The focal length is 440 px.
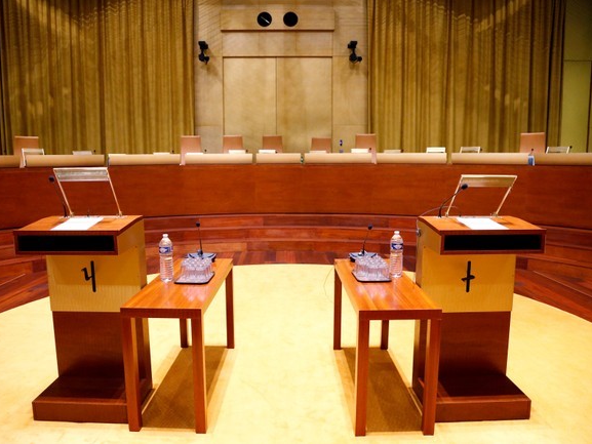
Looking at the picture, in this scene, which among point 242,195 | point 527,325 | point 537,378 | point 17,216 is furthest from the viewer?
point 242,195

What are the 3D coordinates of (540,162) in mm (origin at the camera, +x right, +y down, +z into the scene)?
(2518, -614, 4636)

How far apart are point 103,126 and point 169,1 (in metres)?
2.60

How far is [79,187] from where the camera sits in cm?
470

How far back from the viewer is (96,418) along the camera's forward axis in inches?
73.6

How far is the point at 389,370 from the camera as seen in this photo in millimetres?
2360

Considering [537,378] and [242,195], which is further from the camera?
[242,195]

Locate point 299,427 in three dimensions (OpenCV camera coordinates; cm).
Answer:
(1, 85, 184)

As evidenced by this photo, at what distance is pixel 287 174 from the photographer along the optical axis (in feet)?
17.3

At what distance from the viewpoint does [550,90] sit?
811 centimetres

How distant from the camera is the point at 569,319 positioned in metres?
3.10

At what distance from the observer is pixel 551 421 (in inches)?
75.1

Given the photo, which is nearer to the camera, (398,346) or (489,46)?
(398,346)

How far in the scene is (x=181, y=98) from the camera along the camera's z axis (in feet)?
26.7

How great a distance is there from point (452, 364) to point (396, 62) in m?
7.14

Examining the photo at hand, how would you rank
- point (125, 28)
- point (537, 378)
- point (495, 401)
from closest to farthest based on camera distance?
point (495, 401) → point (537, 378) → point (125, 28)

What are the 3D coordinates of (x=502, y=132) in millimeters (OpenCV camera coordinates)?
(3838, -1663, 8349)

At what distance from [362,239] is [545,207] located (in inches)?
74.1

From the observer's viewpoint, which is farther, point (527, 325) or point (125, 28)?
point (125, 28)

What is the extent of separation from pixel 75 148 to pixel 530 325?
7.96 metres

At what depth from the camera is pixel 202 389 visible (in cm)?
177

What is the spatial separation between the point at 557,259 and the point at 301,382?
321 centimetres

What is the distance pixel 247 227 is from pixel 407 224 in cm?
185
